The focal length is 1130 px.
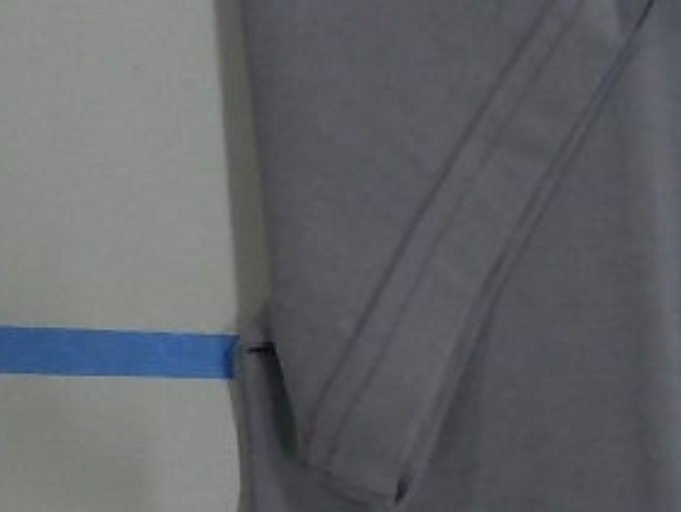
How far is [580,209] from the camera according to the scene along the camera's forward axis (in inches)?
11.28

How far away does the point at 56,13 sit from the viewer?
0.850ft

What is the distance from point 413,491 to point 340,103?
0.309 feet

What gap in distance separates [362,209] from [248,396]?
5.3 cm

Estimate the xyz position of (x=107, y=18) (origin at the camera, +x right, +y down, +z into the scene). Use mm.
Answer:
(-54, -55, 262)

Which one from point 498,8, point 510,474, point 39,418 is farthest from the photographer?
point 498,8

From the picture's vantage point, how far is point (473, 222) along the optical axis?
278mm

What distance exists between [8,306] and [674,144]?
173 millimetres

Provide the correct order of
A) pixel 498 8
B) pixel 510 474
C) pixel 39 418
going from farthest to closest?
1. pixel 498 8
2. pixel 510 474
3. pixel 39 418

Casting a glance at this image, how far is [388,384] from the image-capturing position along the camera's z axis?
262mm

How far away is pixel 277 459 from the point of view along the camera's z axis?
252 millimetres

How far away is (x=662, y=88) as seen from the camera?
0.984 ft

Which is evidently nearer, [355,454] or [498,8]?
[355,454]

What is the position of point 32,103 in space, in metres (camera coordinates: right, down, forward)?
(-0.069, -0.034, 0.254)

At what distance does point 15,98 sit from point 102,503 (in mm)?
91

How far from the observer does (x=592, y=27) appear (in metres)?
0.298

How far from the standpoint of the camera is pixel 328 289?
264mm

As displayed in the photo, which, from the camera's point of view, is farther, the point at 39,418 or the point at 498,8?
the point at 498,8

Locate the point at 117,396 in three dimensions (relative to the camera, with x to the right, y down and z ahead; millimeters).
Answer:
(-49, 31, 246)

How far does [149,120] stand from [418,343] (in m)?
0.081

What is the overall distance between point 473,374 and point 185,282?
0.072m

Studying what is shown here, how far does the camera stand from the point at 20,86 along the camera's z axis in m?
0.253
